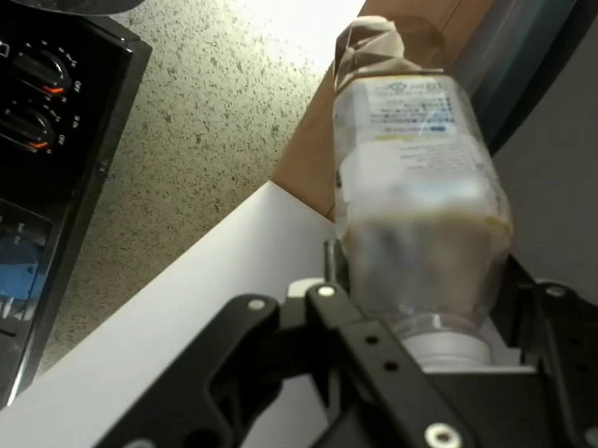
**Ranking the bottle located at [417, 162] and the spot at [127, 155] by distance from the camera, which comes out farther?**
The spot at [127, 155].

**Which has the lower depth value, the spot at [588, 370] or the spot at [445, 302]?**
It looks like the spot at [588, 370] is nearer.

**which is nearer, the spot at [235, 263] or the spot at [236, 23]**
The nearer one is the spot at [235, 263].

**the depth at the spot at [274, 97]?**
0.621 m from the camera.

